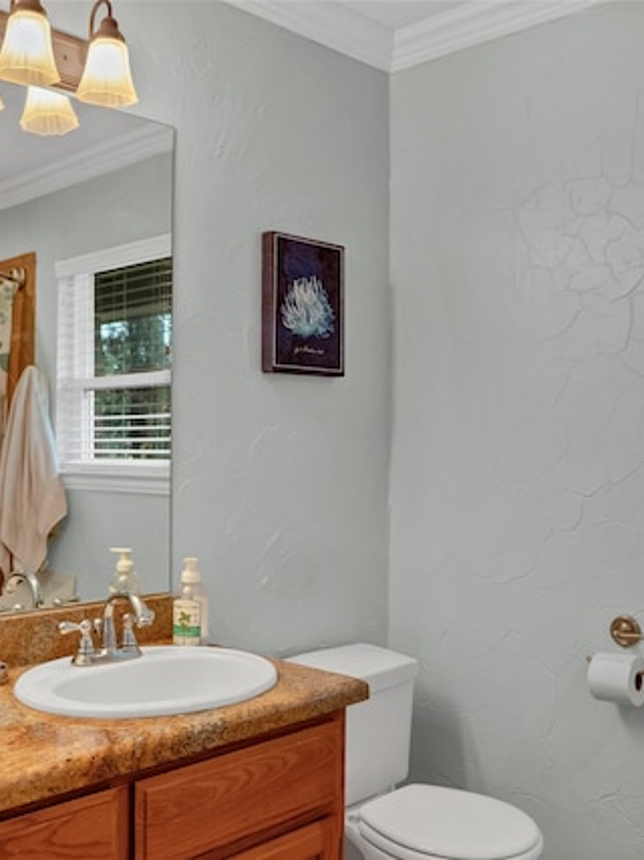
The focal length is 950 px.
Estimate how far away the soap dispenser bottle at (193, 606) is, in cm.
219.7
